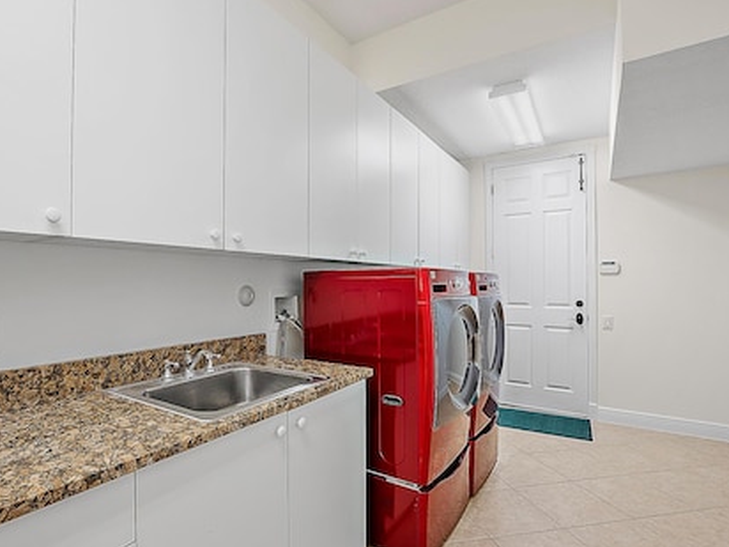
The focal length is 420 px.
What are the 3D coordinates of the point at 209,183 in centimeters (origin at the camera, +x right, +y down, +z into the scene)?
(-53, -30, 135)

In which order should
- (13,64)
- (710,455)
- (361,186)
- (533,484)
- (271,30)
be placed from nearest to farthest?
(13,64) → (271,30) → (361,186) → (533,484) → (710,455)

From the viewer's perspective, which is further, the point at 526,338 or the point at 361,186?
the point at 526,338

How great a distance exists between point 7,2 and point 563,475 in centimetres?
351

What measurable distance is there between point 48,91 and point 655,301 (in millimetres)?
4509

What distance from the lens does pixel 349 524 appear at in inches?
66.0

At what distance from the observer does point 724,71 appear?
2.08 m

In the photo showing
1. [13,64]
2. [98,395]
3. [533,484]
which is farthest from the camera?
[533,484]

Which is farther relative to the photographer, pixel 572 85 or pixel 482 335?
pixel 572 85

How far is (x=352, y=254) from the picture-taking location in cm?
220

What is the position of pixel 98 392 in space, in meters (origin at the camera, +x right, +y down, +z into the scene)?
(-0.92, 0.41, 1.29)

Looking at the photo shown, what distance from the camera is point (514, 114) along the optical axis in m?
3.53

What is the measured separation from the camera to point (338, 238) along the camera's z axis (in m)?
2.08

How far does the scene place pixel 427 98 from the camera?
3.16m

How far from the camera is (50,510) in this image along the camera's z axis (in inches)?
26.4

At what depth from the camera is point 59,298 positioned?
48.6 inches

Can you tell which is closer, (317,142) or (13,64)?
(13,64)

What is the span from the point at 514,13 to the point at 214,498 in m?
2.79

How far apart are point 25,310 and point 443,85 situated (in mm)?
2759

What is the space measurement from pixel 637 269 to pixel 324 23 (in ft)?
11.0

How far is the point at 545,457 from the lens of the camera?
3206 millimetres

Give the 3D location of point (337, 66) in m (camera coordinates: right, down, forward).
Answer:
(-0.16, -1.00, 2.06)

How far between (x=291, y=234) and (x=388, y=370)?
0.73m
